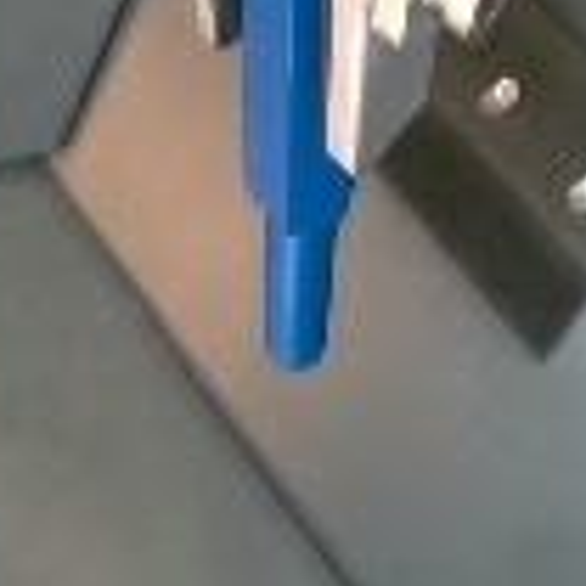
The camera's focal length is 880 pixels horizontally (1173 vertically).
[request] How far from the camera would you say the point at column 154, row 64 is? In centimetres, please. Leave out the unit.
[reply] 48.7
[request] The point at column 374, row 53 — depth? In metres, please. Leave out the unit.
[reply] 0.121
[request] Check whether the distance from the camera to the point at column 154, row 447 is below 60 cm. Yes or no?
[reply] Yes.
